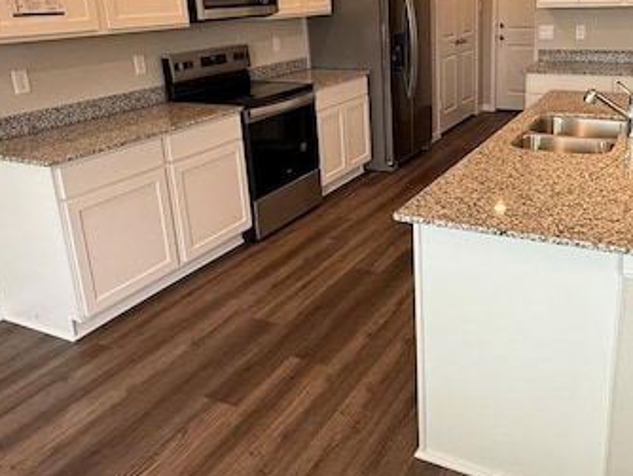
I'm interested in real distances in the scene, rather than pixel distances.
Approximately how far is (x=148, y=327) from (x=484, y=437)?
1.76 metres

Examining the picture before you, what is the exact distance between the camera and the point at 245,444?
7.49 ft

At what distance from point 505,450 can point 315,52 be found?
12.5 ft

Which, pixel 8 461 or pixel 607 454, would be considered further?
pixel 8 461

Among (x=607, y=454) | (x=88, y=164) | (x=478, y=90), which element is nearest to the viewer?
(x=607, y=454)

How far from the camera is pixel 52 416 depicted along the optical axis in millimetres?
2566

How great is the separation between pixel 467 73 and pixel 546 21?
72.5 inches

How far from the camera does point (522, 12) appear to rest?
249 inches

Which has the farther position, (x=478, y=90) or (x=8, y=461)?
(x=478, y=90)

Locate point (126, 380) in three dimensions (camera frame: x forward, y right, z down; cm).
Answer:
(271, -76, 57)

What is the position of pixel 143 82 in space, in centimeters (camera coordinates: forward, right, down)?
(362, -101, -94)

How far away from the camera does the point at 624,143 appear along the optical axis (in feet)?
7.40

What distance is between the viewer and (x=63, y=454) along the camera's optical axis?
236 cm

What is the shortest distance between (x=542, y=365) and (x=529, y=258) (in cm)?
34

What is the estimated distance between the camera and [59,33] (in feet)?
9.23

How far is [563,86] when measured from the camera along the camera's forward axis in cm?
416

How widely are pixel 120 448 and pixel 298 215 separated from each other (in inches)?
83.0

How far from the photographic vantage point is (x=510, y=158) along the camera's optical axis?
2.10m

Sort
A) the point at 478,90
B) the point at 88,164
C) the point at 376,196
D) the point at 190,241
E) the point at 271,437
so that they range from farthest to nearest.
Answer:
the point at 478,90 → the point at 376,196 → the point at 190,241 → the point at 88,164 → the point at 271,437

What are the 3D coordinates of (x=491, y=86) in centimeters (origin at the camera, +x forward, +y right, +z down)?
(686, 216, -186)

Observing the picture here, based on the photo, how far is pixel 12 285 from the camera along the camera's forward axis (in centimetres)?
316

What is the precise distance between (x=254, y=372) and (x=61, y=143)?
4.50ft

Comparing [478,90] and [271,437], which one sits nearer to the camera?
[271,437]
